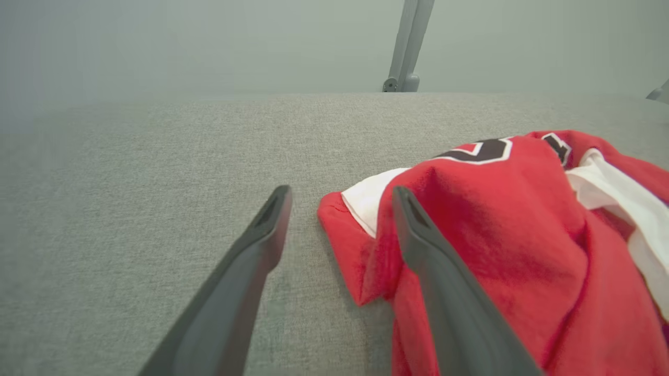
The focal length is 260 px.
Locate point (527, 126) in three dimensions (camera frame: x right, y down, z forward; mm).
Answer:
(204, -58, 264)

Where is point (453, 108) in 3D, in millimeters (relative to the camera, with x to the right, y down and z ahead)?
(131, -79, 278)

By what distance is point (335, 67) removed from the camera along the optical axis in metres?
0.569

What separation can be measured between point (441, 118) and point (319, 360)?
0.786ft

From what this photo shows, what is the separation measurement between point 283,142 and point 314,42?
1.278ft

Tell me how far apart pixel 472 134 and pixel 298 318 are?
0.741ft

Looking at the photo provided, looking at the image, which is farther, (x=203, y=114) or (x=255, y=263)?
(x=203, y=114)

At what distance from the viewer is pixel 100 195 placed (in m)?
0.177

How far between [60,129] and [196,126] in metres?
0.128

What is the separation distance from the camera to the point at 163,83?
0.506 metres

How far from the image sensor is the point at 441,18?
531 mm

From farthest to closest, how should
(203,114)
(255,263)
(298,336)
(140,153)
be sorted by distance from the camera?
1. (203,114)
2. (140,153)
3. (298,336)
4. (255,263)

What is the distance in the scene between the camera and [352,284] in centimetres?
13.9

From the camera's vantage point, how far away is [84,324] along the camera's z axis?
0.125 meters

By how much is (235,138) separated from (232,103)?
0.057 meters

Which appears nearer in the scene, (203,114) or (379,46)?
(203,114)

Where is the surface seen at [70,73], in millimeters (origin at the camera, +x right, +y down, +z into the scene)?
(-493, -202, 446)

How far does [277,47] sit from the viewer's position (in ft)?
1.680

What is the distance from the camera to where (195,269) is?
147mm

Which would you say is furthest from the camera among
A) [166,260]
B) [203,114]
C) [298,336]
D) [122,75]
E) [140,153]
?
[122,75]

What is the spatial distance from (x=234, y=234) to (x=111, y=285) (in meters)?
0.071

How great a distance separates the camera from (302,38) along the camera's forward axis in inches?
20.07
